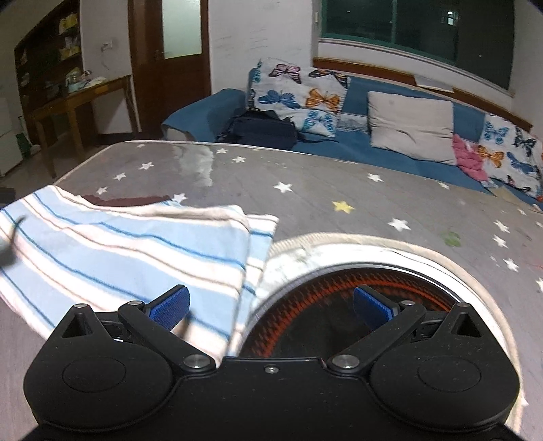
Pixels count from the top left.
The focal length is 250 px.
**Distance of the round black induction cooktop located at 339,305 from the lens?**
roughly 20 centimeters

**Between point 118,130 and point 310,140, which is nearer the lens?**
point 310,140

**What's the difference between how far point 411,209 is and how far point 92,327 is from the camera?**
roughly 24 centimeters

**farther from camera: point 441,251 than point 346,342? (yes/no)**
yes

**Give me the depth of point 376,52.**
roughly 170 centimeters

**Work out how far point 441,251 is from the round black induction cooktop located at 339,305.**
roughly 15 centimeters

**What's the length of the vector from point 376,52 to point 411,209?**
roughly 217 centimeters

